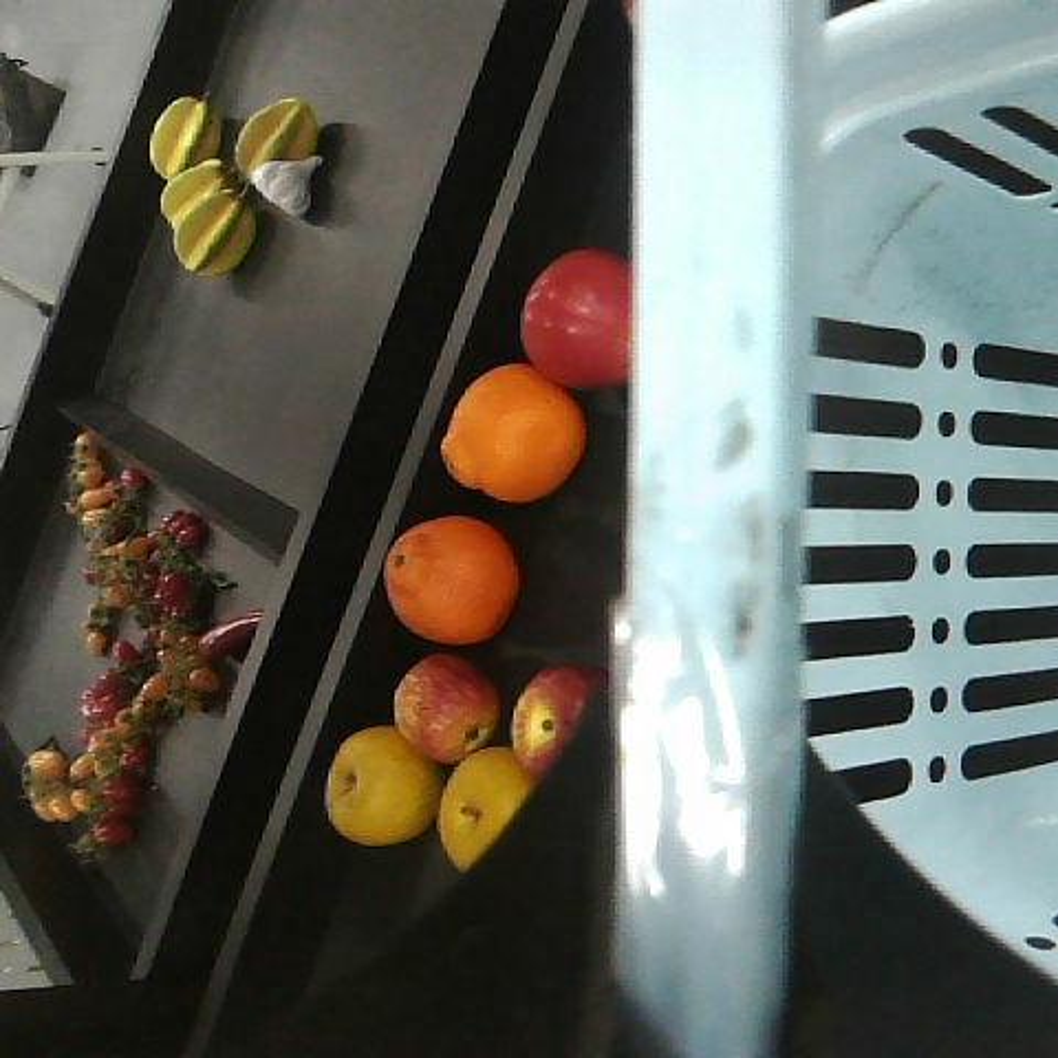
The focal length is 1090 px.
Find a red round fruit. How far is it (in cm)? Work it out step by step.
Location: (576, 329)
Opposite edges: (576, 250), (576, 386)
Span in pixels = 386 − 250 = 136 px
True span ≈ 8.8 cm
Depth = focal length × true span ÷ span in pixels = 1090 × 8.8 ÷ 136 = 70.5 cm
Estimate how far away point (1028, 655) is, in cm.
28.5
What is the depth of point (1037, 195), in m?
0.232
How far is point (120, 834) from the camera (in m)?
1.039
